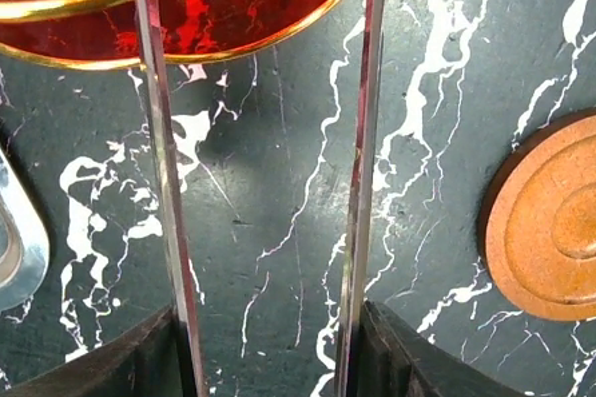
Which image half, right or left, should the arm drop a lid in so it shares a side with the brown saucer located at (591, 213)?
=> right
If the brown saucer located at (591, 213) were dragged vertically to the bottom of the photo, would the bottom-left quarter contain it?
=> no
